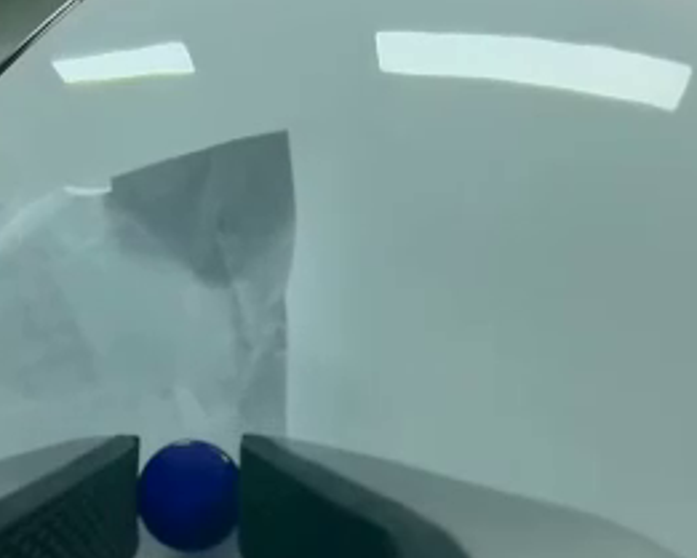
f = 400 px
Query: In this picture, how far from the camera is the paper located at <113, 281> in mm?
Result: 137 mm
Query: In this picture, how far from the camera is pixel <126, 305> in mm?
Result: 134 mm
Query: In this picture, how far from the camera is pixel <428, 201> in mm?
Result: 164 mm
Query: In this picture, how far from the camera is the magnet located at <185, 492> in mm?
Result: 98 mm
